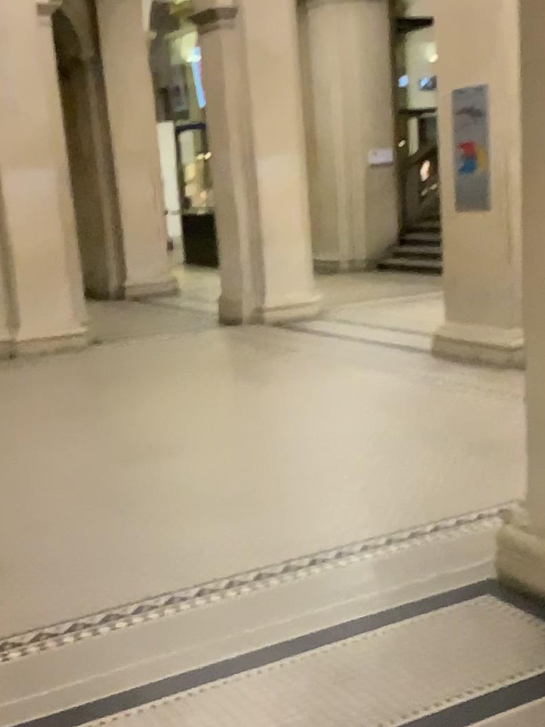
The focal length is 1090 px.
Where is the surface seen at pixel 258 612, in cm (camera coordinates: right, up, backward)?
(-5, -89, -388)

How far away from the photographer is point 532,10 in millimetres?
3603

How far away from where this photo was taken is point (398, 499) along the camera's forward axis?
4.95 metres

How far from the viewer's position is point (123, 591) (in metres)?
4.17

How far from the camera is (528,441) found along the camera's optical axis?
12.6ft

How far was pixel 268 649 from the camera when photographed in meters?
3.57

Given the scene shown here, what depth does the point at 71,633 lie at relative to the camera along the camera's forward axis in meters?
3.83

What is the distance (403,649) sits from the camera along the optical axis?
11.5ft

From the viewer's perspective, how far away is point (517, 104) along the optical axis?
12.2 feet

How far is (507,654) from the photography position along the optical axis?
340 centimetres
